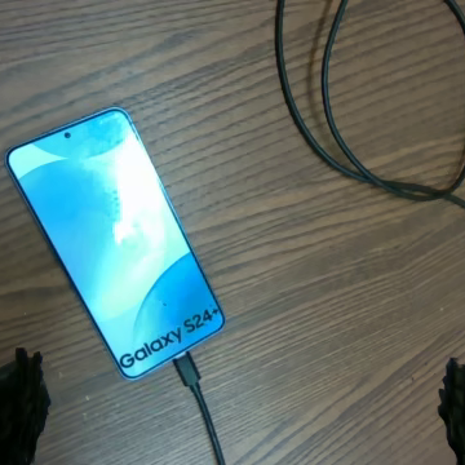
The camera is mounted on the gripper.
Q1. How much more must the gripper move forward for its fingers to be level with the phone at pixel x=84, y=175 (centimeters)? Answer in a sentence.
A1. Moving straight along its axis, the tool tip reaches the level of the phone at pixel x=84, y=175 after 16.8 centimeters.

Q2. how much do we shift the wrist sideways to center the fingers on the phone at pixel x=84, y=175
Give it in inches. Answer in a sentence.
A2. The left-right offset of the phone at pixel x=84, y=175 with respect to the end effector is 3.8 inches left.

